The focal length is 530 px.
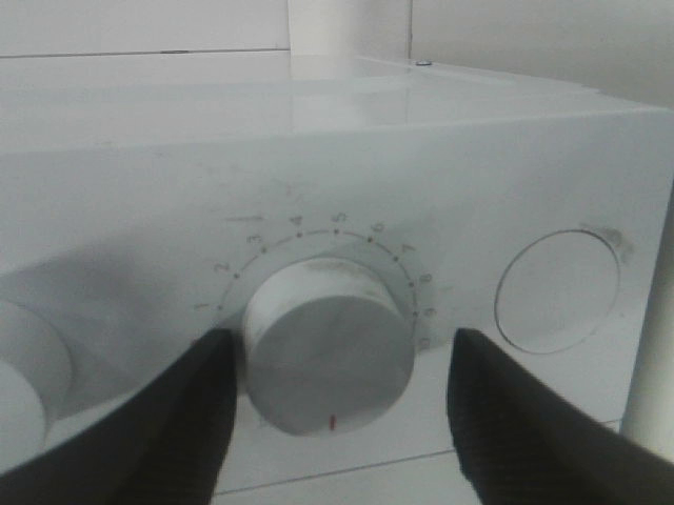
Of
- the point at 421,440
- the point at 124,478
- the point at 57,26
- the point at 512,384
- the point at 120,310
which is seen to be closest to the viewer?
the point at 124,478

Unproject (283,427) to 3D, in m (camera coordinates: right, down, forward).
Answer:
(-0.012, 0.042, 0.114)

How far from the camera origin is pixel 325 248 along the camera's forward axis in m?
0.119

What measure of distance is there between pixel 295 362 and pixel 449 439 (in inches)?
2.51

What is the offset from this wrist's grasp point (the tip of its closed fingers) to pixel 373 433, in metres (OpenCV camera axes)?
(0.009, 0.023, 0.020)

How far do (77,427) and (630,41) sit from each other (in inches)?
7.47

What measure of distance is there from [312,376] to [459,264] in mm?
45

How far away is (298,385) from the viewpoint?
110mm

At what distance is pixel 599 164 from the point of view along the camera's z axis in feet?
0.417

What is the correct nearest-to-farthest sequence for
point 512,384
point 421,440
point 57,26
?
1. point 512,384
2. point 421,440
3. point 57,26

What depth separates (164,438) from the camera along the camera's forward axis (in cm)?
7.7

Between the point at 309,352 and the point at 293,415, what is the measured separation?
0.016m

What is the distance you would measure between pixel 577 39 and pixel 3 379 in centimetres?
20.1

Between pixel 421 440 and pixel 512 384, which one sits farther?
pixel 421 440

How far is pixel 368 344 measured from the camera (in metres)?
0.110

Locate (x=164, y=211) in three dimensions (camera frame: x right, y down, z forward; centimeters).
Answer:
(-3.6, -0.4, 10.9)

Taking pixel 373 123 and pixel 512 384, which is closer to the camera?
pixel 512 384

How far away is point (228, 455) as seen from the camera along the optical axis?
0.437ft

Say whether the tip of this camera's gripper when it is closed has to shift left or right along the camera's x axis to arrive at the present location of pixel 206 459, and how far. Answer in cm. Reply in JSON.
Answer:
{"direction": "left", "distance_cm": 2.5}

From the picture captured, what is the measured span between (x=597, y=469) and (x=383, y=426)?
79mm

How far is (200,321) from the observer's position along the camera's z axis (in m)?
0.118

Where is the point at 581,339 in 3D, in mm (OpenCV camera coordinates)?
(67, 29, 144)

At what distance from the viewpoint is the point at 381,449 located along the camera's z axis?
14.3 centimetres

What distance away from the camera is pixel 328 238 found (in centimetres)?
11.8

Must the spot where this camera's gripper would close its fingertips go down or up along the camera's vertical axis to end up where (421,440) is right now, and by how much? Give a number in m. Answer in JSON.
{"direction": "down", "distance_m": 0.026}

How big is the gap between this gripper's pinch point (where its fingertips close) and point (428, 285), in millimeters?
29

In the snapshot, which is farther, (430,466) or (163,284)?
(430,466)
